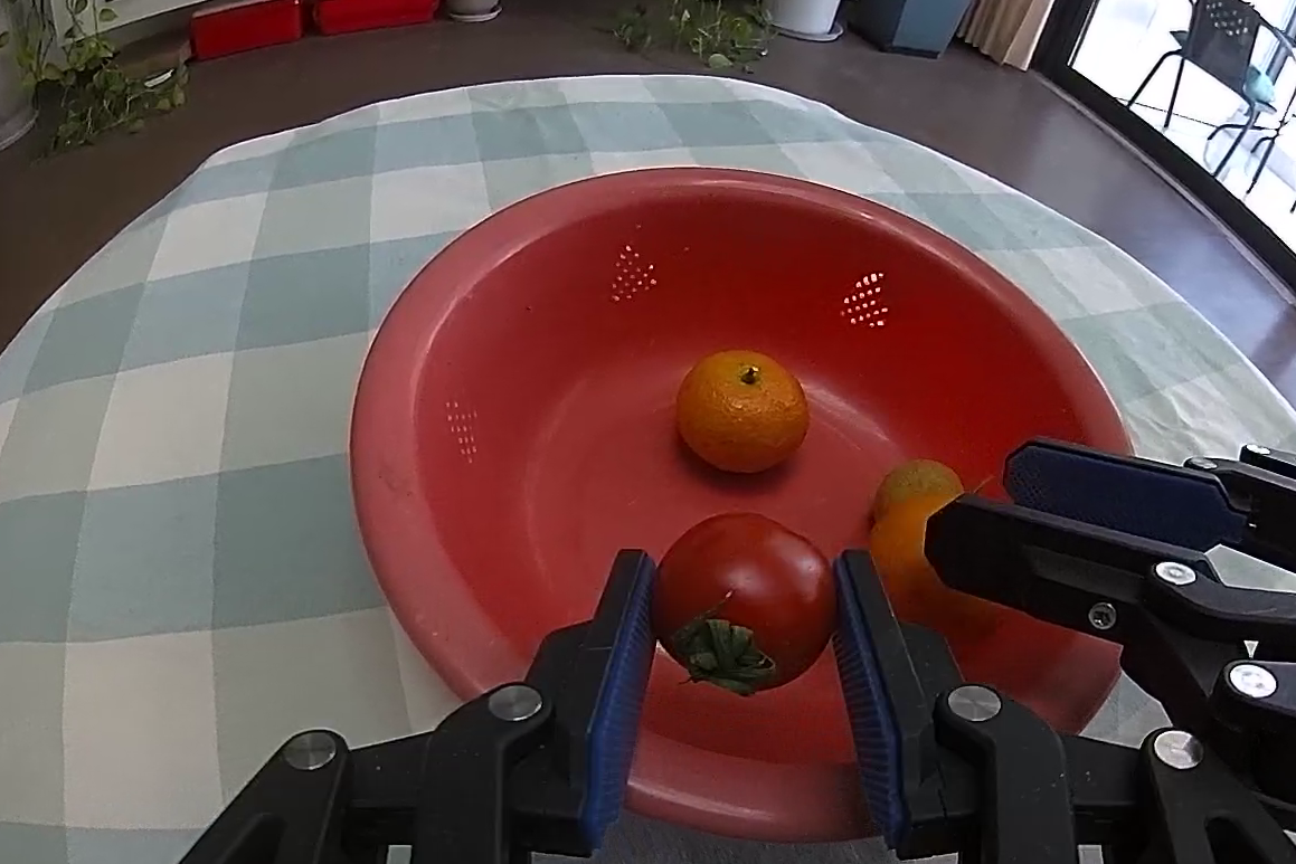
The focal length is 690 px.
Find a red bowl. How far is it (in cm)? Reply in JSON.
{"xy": [452, 486], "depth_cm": 14.6}
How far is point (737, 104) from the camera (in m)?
0.388
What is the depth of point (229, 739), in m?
0.118
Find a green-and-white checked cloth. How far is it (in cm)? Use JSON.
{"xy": [150, 397], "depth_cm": 17.2}
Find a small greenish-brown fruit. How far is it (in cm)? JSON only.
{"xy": [916, 483], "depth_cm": 18.8}
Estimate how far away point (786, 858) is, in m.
0.134
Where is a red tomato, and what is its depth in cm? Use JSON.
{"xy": [745, 600], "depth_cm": 10.3}
